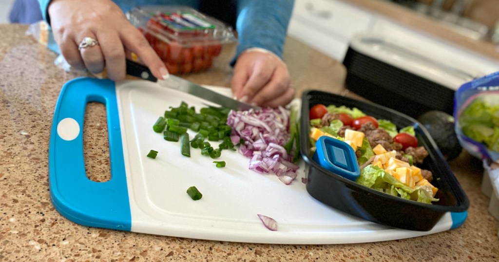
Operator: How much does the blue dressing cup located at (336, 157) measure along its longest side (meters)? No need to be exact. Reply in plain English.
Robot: At its longest, the blue dressing cup located at (336, 157) measures roughly 0.06 metres.
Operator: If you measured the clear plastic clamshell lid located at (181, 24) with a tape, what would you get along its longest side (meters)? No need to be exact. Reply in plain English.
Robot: The span of the clear plastic clamshell lid located at (181, 24) along its longest direction is 0.16 metres.
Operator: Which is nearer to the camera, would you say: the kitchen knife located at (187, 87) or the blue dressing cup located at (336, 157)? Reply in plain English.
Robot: The kitchen knife located at (187, 87) and the blue dressing cup located at (336, 157) differ in depth, and the closer of them is the blue dressing cup.
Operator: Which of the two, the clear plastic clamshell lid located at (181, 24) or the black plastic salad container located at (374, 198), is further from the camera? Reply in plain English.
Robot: Between the black plastic salad container located at (374, 198) and the clear plastic clamshell lid located at (181, 24), the one that lies farther from the camera is the clear plastic clamshell lid.
